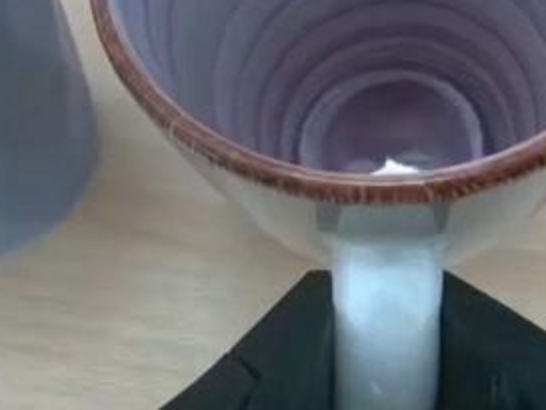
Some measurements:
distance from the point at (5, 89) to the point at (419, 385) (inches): 4.1
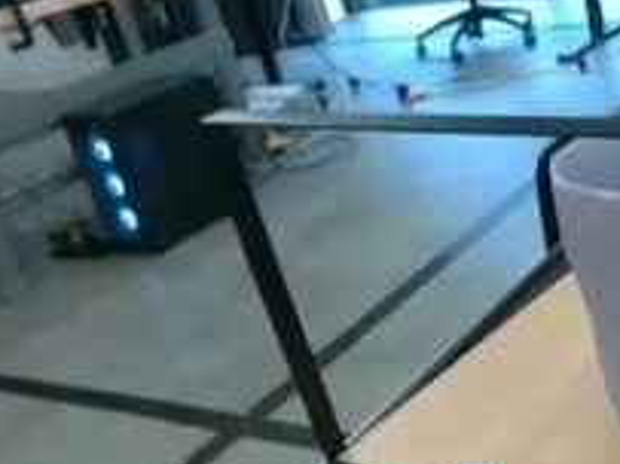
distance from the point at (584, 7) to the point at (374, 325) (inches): 103.1
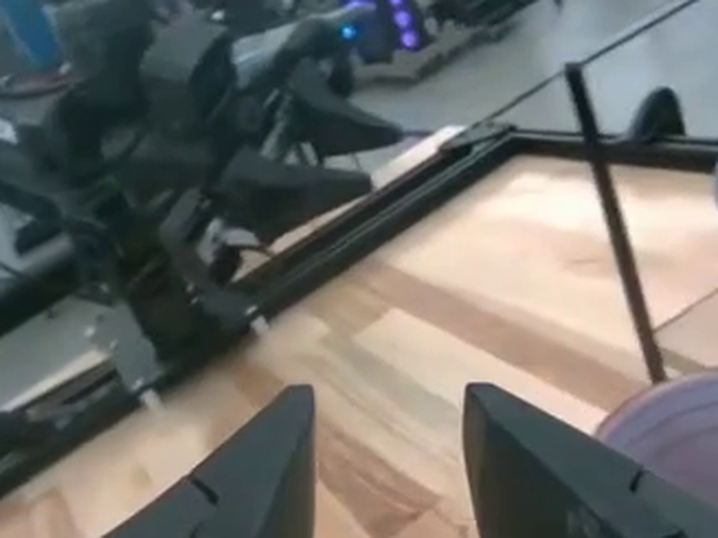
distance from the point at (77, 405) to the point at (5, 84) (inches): 10.1
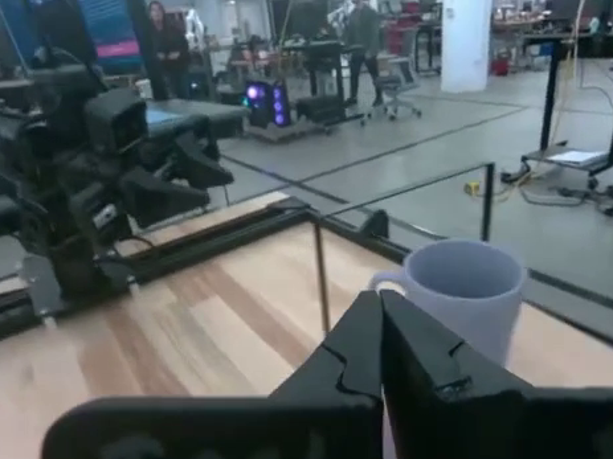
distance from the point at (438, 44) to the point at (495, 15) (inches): 29.2
